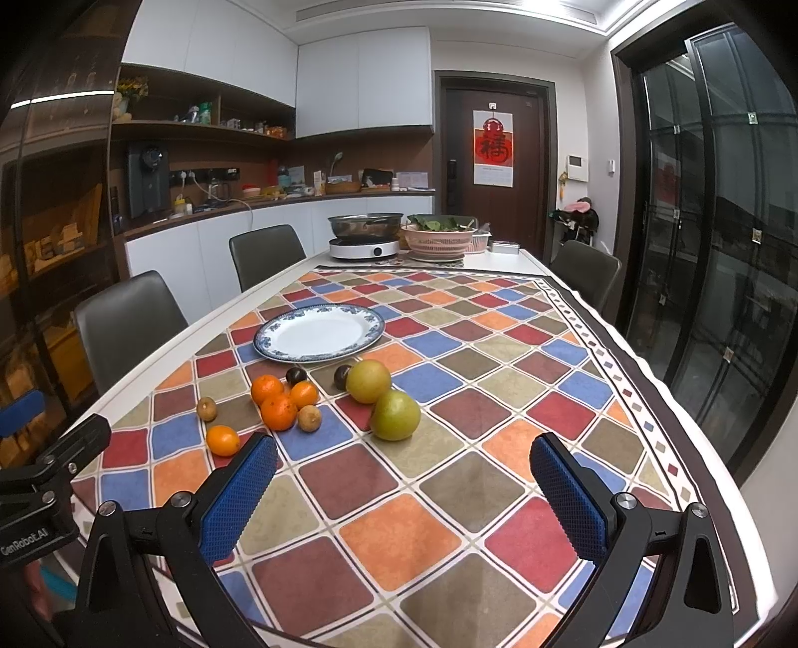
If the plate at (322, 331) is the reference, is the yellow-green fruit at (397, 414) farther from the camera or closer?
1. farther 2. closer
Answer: 2
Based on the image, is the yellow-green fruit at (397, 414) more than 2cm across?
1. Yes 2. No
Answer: 1
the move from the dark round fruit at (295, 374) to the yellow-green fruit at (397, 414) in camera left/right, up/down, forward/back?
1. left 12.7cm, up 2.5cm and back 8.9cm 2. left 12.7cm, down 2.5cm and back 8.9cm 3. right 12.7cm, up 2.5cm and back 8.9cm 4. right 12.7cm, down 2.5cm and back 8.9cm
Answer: 4
